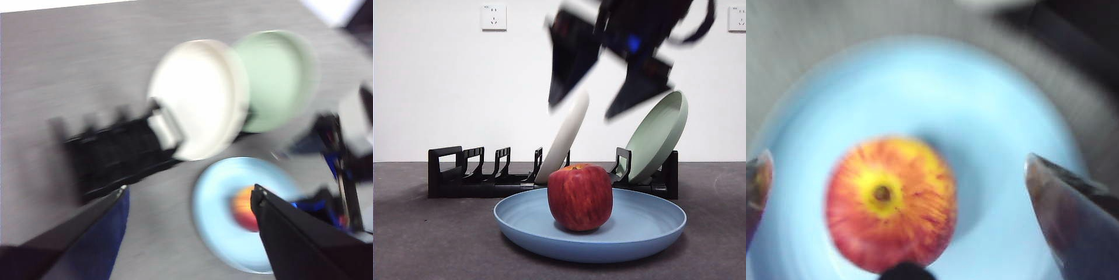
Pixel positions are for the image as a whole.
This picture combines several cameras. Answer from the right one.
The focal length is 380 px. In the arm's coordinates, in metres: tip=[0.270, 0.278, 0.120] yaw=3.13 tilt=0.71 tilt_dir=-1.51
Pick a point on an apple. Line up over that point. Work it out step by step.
Apple: pixel (890, 203)
Where the gripper would land: (904, 178)
Gap right in the image: about -0.007 m
Gap up in the image: about -0.011 m
Image right, in the arm's axes = (cos(yaw), sin(yaw)) = (cos(3.13), sin(3.13)) = (-1.000, 0.012)
Image up, in the arm's axes = (-sin(yaw), cos(yaw)) = (-0.012, -1.000)
Move = gap right * image right + gap up * image up = -0.007 * (-1.000, 0.012) + (-0.011) * (-0.012, -1.000) = (0.007, 0.011) m
Goal = tip + move = (0.270, 0.278) + (0.007, 0.011) = (0.277, 0.289) m
Length of the move = sqrt(0.007^2 + 0.011^2) = 0.013 m
Lined up before the move (within 0.02 m)? 0.013 < 0.02, so yes
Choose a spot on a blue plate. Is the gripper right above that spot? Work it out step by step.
Blue plate: pixel (979, 127)
Where the gripper would land: (904, 178)
Gap right in the image: about 0.046 m
Gap up in the image: about 0.041 m
Image right, in the arm's axes = (cos(yaw), sin(yaw)) = (cos(3.13), sin(3.13)) = (-1.000, 0.012)
Image up, in the arm's axes = (-sin(yaw), cos(yaw)) = (-0.012, -1.000)
Move = gap right * image right + gap up * image up = 0.046 * (-1.000, 0.012) + 0.041 * (-0.012, -1.000) = (-0.046, -0.040) m
Goal = tip + move = (0.270, 0.278) + (-0.046, -0.040) = (0.224, 0.238) m
Length of the move = sqrt((-0.046)^2 + (-0.040)^2) = 0.061 m
Lined up (within 0.02 m)? 0.061 >= 0.02, so no
